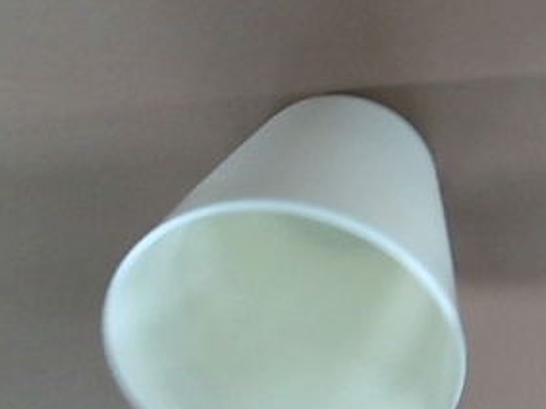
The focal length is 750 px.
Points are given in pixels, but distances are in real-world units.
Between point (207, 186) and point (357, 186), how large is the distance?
33 mm

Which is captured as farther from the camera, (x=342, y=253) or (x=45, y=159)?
(x=45, y=159)

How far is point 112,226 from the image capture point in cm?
25.6

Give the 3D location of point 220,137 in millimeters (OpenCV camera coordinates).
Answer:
(-15, -20, 230)

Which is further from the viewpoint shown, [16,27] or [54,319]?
[54,319]

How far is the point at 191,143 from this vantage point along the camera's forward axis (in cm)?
23.3

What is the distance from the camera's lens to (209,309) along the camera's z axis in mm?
195

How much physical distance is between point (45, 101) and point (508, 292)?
0.510 feet

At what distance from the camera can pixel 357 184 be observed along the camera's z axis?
0.512ft

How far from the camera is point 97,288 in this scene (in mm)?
271

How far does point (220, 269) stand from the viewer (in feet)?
0.66

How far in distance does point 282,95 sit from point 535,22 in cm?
7.4

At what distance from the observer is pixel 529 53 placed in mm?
194

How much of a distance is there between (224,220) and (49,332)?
0.372ft

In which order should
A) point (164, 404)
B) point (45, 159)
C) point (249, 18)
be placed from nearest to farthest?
point (164, 404) < point (249, 18) < point (45, 159)

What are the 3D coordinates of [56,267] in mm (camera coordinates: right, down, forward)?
(-73, 21, 270)

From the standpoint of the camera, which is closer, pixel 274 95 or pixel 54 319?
pixel 274 95

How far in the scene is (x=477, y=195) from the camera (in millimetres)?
219

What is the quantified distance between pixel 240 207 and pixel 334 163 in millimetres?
31

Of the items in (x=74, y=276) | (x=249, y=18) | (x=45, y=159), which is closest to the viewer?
(x=249, y=18)

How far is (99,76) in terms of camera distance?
0.752 ft

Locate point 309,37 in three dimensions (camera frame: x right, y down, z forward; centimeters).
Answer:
(1.1, -4.6, 20.7)
